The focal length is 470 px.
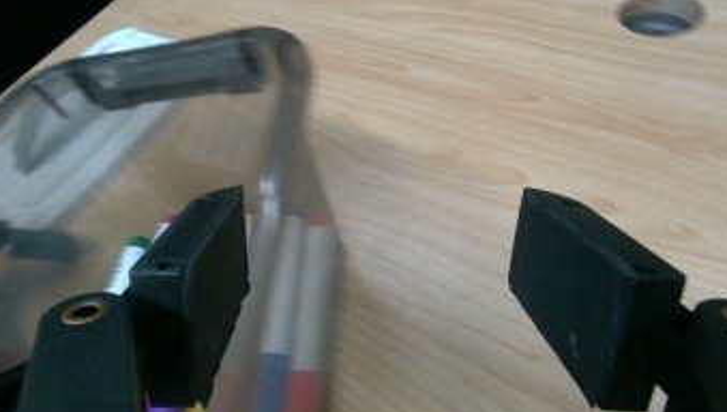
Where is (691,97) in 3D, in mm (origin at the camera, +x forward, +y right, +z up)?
(284, 192, 64)

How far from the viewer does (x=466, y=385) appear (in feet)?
0.730

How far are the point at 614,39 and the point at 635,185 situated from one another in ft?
0.399

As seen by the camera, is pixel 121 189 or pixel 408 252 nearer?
pixel 408 252

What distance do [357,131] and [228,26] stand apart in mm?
214

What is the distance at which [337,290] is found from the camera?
10.40 inches

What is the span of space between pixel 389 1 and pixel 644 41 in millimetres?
200

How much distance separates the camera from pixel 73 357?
56 millimetres

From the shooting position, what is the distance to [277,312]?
242 millimetres

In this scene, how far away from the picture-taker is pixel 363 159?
31.3 cm

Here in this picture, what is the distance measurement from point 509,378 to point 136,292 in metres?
0.195

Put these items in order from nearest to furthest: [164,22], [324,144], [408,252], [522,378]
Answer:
[522,378], [408,252], [324,144], [164,22]

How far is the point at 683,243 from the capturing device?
0.238m

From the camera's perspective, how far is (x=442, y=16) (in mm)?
380

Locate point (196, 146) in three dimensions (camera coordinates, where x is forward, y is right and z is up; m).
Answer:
(0.359, -0.132, 0.046)

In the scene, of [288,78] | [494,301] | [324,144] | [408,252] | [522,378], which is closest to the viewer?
[288,78]

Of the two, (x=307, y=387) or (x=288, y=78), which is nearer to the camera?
(x=288, y=78)

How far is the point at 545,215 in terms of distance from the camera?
9.2cm

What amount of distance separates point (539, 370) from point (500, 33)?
0.245 m

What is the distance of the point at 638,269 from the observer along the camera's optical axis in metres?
0.072

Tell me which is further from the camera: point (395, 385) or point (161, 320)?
point (395, 385)

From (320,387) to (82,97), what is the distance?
19.0 cm

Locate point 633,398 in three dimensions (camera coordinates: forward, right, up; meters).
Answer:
(0.076, 0.042, -0.030)
